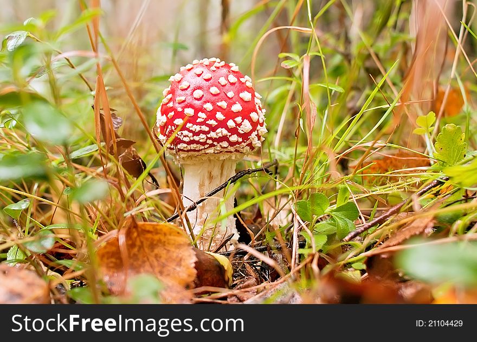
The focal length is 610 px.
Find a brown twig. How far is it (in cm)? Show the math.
Position in the image: (225, 185)
Opposite edges: (166, 220), (275, 159)
Size in pixels = sqrt((275 - 166)^2 + (220 - 159)^2) = 125 px
Real size: about 6.8 cm
Distance from the camera = focal length * real size / size in pixels = 610 * 6.8 / 125 = 33.2 cm
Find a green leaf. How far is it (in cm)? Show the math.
Position in the image: (46, 122)
Opposite edges: (24, 107), (68, 138)
Size in pixels = sqrt((68 - 24)^2 + (138 - 107)^2) = 54 px
Real size: about 2.0 cm
Distance from the camera = focal length * real size / size in pixels = 610 * 2.0 / 54 = 22.6 cm
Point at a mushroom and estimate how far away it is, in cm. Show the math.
Position in the image: (210, 139)
Opposite edges: (210, 59), (210, 247)
Size in pixels = 247 - 59 = 188 px
Real size: about 10.2 cm
Distance from the camera = focal length * real size / size in pixels = 610 * 10.2 / 188 = 33.1 cm
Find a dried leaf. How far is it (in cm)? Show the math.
Position in the image: (148, 256)
Opposite edges: (98, 259), (194, 252)
Size in pixels = sqrt((194 - 98)^2 + (259 - 252)^2) = 96 px
Real size: about 4.3 cm
Distance from the camera = focal length * real size / size in pixels = 610 * 4.3 / 96 = 27.3 cm
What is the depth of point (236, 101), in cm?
33.0
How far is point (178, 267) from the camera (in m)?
0.273
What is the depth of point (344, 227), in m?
0.292
